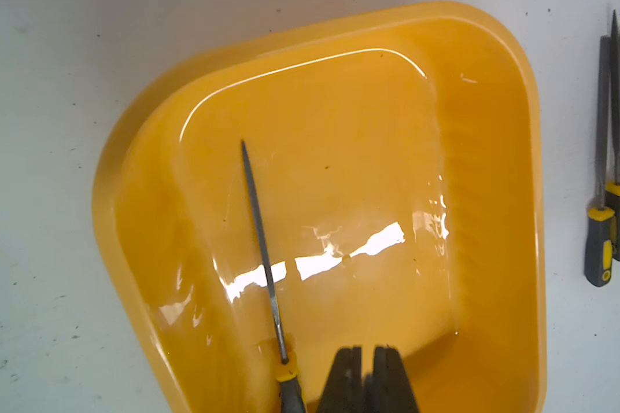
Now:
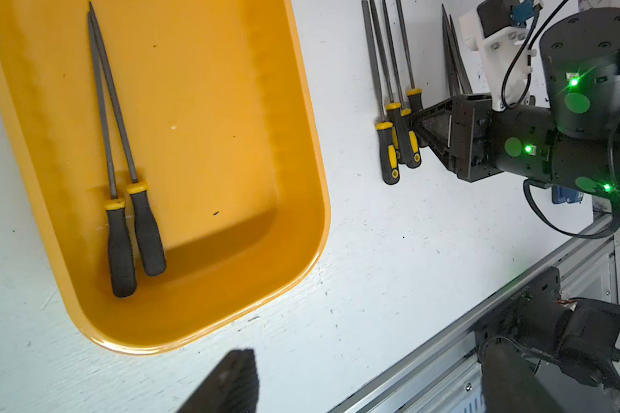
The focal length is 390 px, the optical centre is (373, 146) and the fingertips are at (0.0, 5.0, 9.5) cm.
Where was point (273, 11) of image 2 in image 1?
[505, 121]
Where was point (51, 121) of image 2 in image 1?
[211, 286]
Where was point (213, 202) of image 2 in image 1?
[383, 339]
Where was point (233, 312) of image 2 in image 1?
out of view
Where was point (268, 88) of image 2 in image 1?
[468, 203]
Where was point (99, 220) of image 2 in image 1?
[269, 378]
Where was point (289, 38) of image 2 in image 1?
[527, 159]
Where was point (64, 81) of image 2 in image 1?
[225, 227]
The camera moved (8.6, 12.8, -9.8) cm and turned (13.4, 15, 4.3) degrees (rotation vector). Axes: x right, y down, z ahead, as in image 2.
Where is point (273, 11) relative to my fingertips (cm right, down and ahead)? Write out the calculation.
Same point in image 1: (505, 121)
Lens distortion: small
Without the rotation = (505, 121) rotated by (-13.4, -15, -4.3) degrees = (400, 207)
Disparity in y = 207 - 11 = 196 px
Pixels from centre = 207 - 146 = 61 px
Depth = (focal length * move down - pixels from centre * move ahead) / disparity = (390 * 12.8 - 61 * (-9.8)) / 196 = (4992 - (-597.8)) / 196 = 5589.8 / 196 = 28.5 cm
Right of the camera ~ -7.3 cm
Down from the camera ~ -9.3 cm
From the fingertips = (right, down, depth) - fingertips = (-7.3, -9.3, 28.5) - (0.0, 5.0, 9.5) = (-7.3, -14.3, 19.0) cm
If I closed now, would that point be between the fingertips? no
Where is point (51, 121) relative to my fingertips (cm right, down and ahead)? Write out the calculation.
Same point in image 1: (211, 286)
Lens distortion: small
Without the rotation = (211, 286) rotated by (-13.4, -15, -4.3) degrees = (56, 460)
Disparity in y = 460 - 121 = 339 px
Pixels from centre = 460 - 146 = 314 px
Depth = (focal length * move down - pixels from centre * move ahead) / disparity = (390 * 12.8 - 314 * (-9.8)) / 339 = (4992 - (-3077.2)) / 339 = 8069.2 / 339 = 23.8 cm
Right of the camera = (x - centre x) * depth / focal length = (51 - 373) * 23.8 / 390 = -19.7 cm
Down from the camera = (y - centre y) * depth / focal length = (121 - 146) * 23.8 / 390 = -1.5 cm
From the fingertips = (right, down, depth) - fingertips = (-19.7, -1.5, 23.8) - (0.0, 5.0, 9.5) = (-19.7, -6.5, 14.3) cm
If I closed now, would that point be between the fingertips? no
